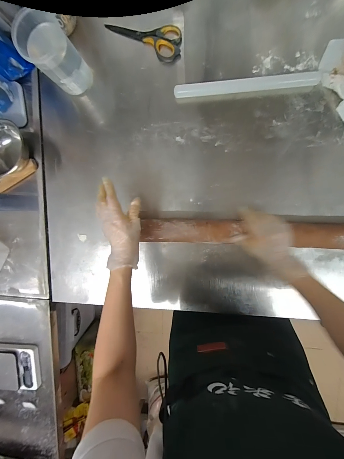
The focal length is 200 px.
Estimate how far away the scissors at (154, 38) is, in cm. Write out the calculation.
Edge pixels: (106, 28), (180, 29)
Physical span across the view ≈ 17.8 cm
Apparent span = √((180 - 106)² + (29 - 28)²) = 74 px
Depth = focal length × physical span / apparent span = 200 × 17.8 / 74 = 48.1 cm
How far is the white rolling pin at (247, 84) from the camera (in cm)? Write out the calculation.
Edge pixels: (174, 95), (320, 80)
Physical span across the view ≈ 34.3 cm
Apparent span = √((320 - 174)² + (95 - 80)²) = 147 px
Depth = focal length × physical span / apparent span = 200 × 34.3 / 147 = 46.7 cm
